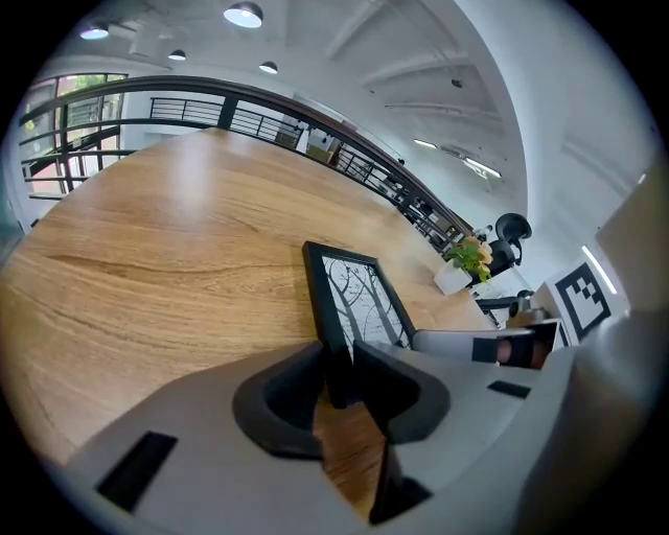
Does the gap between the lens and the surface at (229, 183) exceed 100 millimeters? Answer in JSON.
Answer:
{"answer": true}
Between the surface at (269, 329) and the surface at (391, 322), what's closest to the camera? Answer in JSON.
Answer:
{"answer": "surface at (269, 329)"}
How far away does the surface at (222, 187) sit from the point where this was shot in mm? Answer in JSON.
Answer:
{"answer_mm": 182}
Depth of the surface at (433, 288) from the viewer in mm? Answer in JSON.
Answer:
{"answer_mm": 304}
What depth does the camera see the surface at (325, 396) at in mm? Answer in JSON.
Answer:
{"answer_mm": 95}
